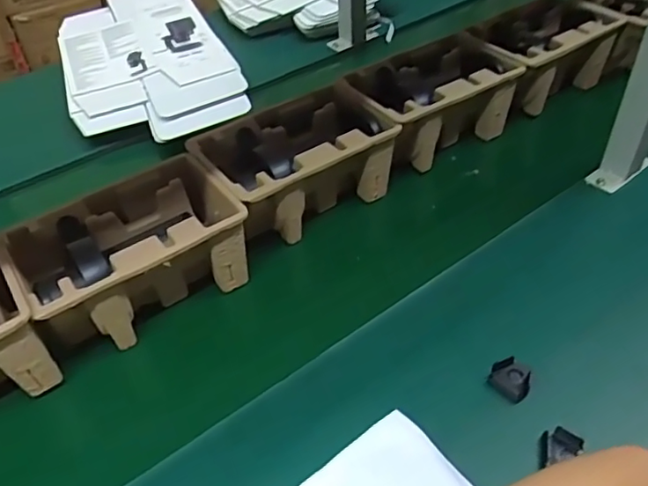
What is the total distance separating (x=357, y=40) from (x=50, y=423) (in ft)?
2.666

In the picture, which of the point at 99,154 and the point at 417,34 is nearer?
the point at 99,154

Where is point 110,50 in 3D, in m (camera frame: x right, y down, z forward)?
(-0.383, -0.345, 1.036)

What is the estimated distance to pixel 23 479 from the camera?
0.598m

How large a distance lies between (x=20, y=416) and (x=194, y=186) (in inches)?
12.00

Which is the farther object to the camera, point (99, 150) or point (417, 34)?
point (417, 34)

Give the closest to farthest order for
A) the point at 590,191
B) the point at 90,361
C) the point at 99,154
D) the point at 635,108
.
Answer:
1. the point at 90,361
2. the point at 635,108
3. the point at 590,191
4. the point at 99,154

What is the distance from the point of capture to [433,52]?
83.0 centimetres

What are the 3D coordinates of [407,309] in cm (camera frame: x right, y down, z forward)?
(10.1, 8.1, 70.5)

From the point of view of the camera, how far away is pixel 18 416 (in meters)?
0.598

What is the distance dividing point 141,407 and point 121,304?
0.150 meters

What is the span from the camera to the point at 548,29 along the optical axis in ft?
3.018

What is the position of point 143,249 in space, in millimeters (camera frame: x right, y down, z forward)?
(-177, 6, 567)

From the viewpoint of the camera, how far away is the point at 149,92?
928 millimetres

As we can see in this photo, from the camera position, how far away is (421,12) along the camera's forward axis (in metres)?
1.172

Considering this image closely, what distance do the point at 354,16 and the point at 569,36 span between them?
0.387 meters

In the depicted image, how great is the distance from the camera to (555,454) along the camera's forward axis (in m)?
0.494

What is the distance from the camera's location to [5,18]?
5.242 feet

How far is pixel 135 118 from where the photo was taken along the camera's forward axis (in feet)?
2.926

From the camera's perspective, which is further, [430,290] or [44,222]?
[430,290]

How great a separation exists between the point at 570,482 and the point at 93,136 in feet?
2.617

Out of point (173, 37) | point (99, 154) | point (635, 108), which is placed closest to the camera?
point (635, 108)

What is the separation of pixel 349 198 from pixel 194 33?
1.635 ft
